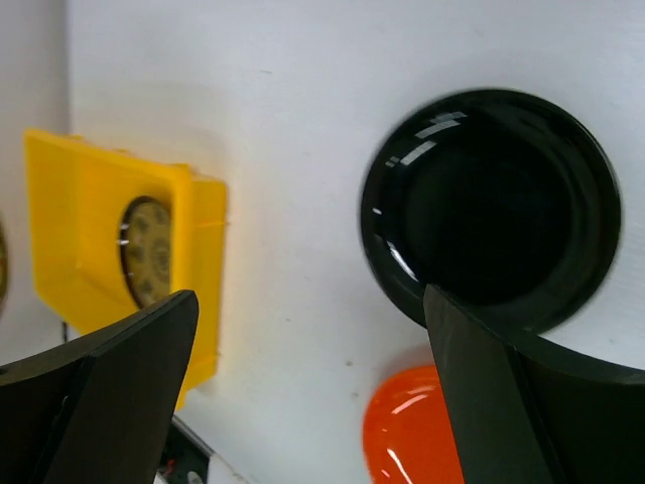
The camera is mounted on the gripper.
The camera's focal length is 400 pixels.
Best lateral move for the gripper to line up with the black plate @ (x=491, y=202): right.
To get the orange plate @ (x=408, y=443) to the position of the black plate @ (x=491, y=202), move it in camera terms 0.034 meters right, 0.172 meters up and 0.063 meters back.
